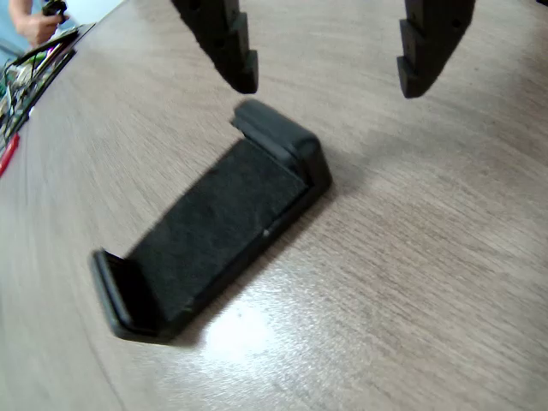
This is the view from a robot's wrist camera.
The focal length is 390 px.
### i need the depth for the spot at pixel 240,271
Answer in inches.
Approximately 6.3 in.

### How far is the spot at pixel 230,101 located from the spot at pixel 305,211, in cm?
It comes to 10.7 cm.

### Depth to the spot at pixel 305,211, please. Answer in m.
Somewhere near 0.162 m.

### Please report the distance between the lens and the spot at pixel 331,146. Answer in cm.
17.6 cm from the camera.

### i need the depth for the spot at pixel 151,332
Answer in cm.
The camera is 14.8 cm from the spot at pixel 151,332.

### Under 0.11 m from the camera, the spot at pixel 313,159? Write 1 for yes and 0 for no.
0

